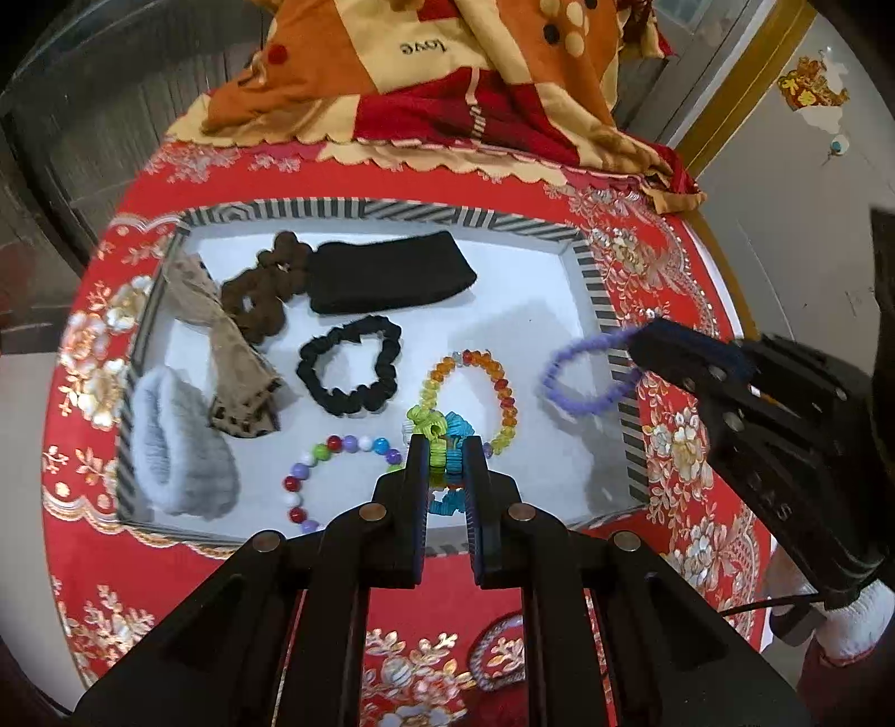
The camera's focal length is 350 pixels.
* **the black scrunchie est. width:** 6.0 centimetres
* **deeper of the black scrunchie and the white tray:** the white tray
